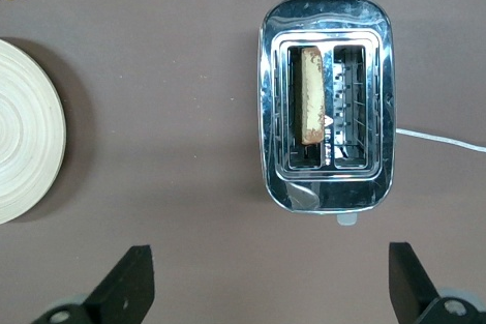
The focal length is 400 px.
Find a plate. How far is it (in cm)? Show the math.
Pixel: (13, 113)
Edges: (15, 47), (15, 217)
Span in the image = 217 - 47 = 170 px
Physical span ~ 26.2 cm
Distance from the camera = focal length * physical span / span in the image = 400 * 26.2 / 170 = 61.6 cm
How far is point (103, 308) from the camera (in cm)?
11.4
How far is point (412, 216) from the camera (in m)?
0.636
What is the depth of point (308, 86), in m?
0.426
